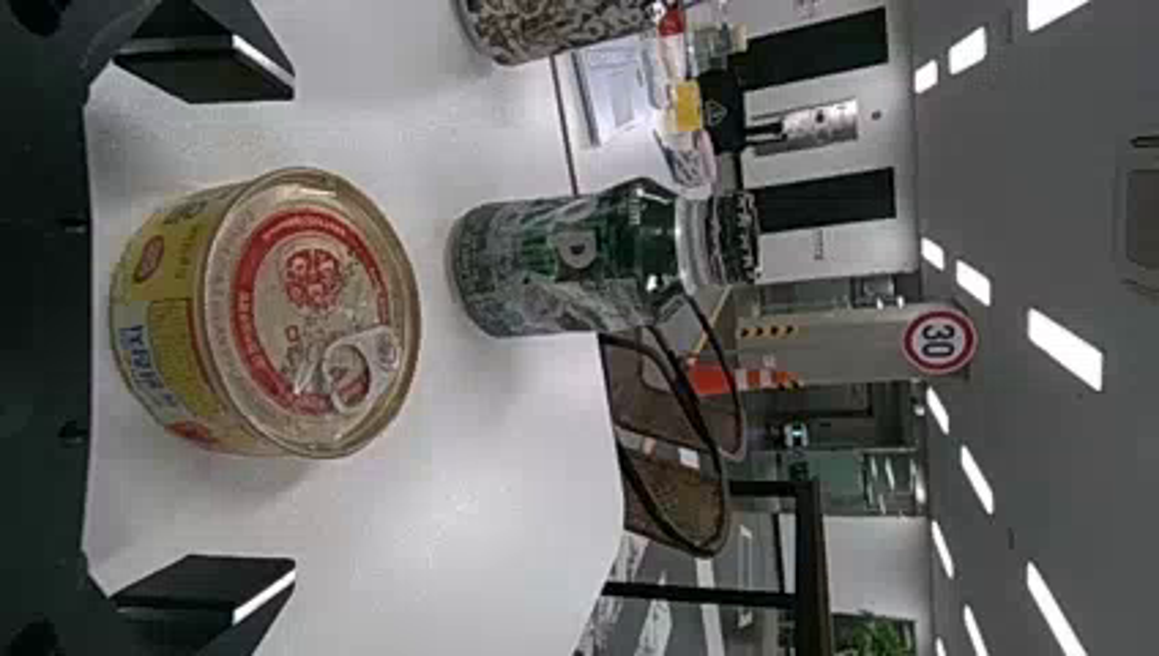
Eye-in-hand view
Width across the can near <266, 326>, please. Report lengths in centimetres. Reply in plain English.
Close to 7.9 cm.
